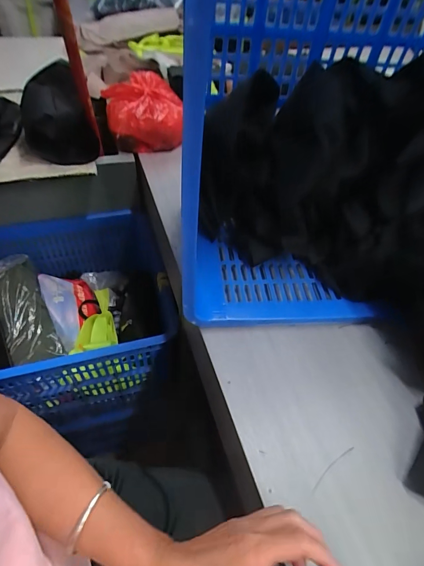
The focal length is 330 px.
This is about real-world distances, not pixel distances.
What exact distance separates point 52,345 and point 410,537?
27.73 inches

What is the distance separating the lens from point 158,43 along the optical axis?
113.7 cm

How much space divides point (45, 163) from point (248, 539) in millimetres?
750

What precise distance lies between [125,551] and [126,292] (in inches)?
30.41

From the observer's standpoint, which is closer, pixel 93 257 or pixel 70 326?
pixel 70 326

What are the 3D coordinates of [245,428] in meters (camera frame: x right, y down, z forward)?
(0.041, 0.178, 0.409)

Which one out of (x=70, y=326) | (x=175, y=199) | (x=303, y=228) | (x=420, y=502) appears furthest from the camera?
(x=70, y=326)

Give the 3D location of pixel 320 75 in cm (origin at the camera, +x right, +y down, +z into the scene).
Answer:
(16.1, -30.8, 49.6)

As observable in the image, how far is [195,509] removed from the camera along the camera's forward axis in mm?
430

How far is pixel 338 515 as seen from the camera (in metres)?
0.355

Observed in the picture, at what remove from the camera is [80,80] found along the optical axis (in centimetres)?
66.6

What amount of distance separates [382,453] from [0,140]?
90.6 centimetres

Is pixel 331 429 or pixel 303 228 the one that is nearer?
pixel 331 429

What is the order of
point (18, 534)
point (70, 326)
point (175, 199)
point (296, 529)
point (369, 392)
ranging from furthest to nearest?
point (70, 326), point (175, 199), point (369, 392), point (296, 529), point (18, 534)

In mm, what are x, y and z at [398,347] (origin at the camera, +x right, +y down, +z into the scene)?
(267, 92, 478)

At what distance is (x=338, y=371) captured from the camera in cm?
47.3

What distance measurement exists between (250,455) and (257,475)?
0.070 ft

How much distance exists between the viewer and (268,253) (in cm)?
56.2

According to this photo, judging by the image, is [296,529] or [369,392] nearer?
[296,529]

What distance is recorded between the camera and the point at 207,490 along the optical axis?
1.456 feet

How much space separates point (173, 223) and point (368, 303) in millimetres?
371

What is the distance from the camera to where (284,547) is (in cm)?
27.2

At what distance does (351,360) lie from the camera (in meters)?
0.485
